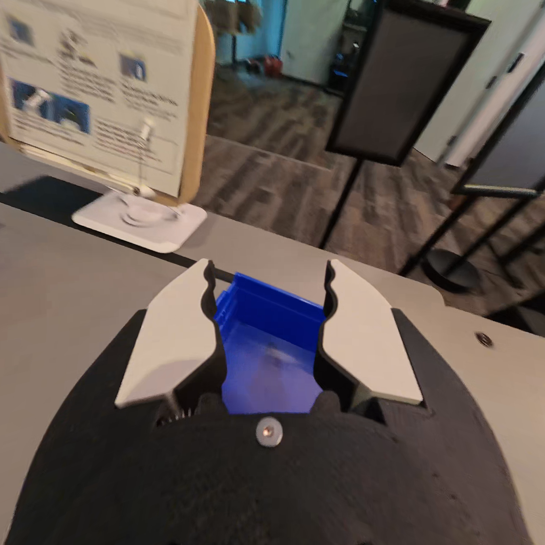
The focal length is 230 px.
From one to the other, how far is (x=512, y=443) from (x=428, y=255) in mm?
1572

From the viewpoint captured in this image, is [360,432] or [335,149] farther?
[335,149]

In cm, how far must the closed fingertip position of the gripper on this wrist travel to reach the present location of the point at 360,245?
175.6

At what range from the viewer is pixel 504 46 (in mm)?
2504

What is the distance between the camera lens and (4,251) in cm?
38.7

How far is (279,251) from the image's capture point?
1.653 feet

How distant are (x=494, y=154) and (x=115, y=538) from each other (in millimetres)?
704

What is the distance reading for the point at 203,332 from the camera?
0.080 m

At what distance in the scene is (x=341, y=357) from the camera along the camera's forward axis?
71mm

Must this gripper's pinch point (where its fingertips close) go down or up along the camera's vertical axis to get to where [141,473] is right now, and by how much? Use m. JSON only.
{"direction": "down", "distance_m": 0.045}

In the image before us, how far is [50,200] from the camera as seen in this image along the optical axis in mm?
486

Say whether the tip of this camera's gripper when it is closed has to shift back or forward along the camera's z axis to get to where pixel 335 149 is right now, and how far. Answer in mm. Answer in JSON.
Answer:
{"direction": "forward", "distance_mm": 535}

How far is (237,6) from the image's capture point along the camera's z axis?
400.1 centimetres

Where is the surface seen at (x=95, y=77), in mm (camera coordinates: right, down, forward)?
(-226, -249, 292)

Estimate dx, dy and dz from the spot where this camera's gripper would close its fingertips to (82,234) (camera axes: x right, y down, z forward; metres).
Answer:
(-0.364, -0.067, 0.294)

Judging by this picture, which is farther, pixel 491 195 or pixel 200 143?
pixel 491 195

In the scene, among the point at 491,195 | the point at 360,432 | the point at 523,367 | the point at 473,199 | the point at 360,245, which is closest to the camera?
the point at 360,432

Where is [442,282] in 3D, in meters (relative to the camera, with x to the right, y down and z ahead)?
(1.173, 0.072, 1.582)

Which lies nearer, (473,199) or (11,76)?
(11,76)

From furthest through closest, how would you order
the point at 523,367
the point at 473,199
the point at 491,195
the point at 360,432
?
the point at 473,199 → the point at 491,195 → the point at 523,367 → the point at 360,432

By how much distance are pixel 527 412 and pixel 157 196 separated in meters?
0.705

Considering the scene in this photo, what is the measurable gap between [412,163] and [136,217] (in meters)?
3.813

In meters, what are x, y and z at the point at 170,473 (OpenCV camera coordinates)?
(-0.020, 0.039, 0.044)

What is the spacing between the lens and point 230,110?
3458 millimetres

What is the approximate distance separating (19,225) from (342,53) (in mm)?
6763

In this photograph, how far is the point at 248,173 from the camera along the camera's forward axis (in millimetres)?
2235

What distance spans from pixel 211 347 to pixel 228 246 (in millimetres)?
426
